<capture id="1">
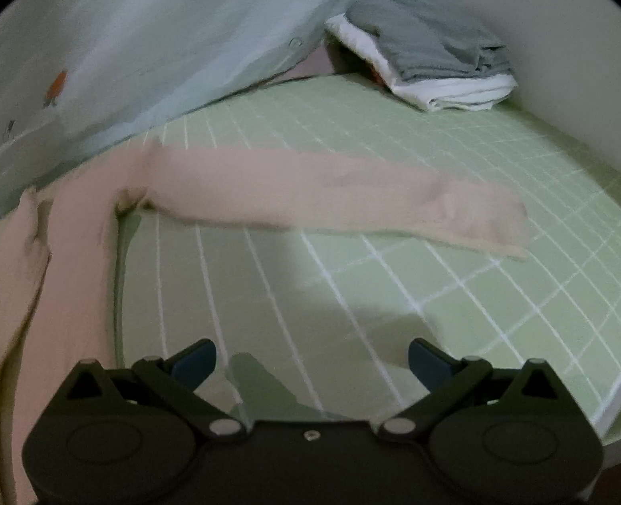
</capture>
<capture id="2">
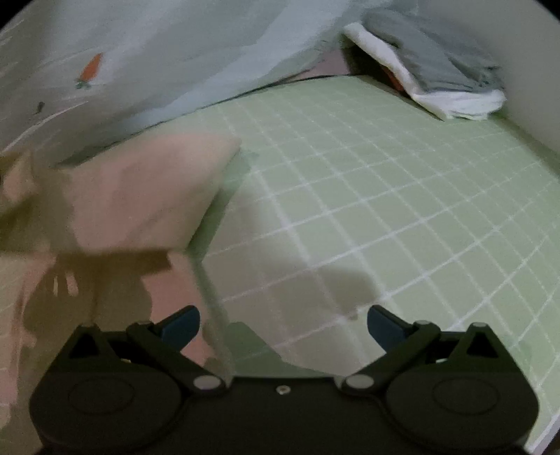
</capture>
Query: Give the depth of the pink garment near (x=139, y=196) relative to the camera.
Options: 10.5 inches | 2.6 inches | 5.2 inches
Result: 10.5 inches
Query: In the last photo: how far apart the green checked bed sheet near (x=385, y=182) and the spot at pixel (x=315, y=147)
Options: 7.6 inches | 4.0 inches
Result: 4.0 inches
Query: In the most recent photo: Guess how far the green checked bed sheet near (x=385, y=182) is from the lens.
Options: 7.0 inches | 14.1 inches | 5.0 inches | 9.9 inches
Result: 9.9 inches
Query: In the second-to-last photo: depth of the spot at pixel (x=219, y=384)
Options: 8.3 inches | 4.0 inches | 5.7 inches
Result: 5.7 inches
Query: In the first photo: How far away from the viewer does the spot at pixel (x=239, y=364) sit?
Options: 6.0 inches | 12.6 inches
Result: 6.0 inches
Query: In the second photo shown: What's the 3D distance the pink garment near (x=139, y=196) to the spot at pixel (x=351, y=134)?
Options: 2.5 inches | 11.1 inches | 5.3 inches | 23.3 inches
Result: 11.1 inches
